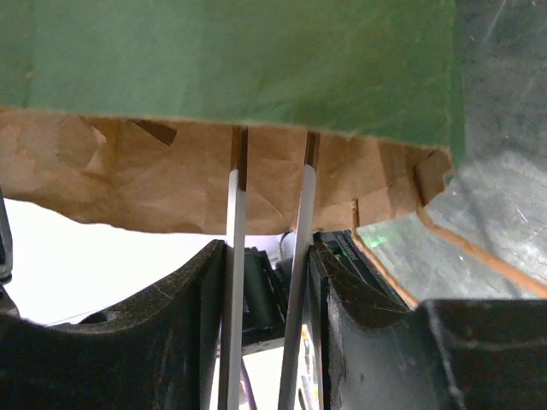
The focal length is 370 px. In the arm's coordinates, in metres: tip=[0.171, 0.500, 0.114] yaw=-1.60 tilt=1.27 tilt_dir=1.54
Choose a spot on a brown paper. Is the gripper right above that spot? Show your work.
Brown paper: pixel (126, 179)
Spot straight below the gripper: (482, 194)
Offset right in the image ≈ -0.098 m
Offset up in the image ≈ -0.037 m, ignoring height (the point only appears above the landing spot because of the viewpoint)
Image right, in the arm's axes = (cos(yaw), sin(yaw)) = (cos(-1.60), sin(-1.60)) = (-0.029, -1.000)
Image up, in the arm's axes = (-sin(yaw), cos(yaw)) = (1.000, -0.029)
Move = offset right × image right + offset up × image up = -0.098 × (-0.029, -1.000) + (-0.037) × (1.000, -0.029) = (-0.034, 0.099) m
New position = tip + move = (0.171, 0.500) + (-0.034, 0.099) = (0.137, 0.599) m
Distance to move = √((-0.034)² + 0.099²) = 0.105 m
Lined up (within 0.02 m)? 0.105 ≥ 0.02, so no
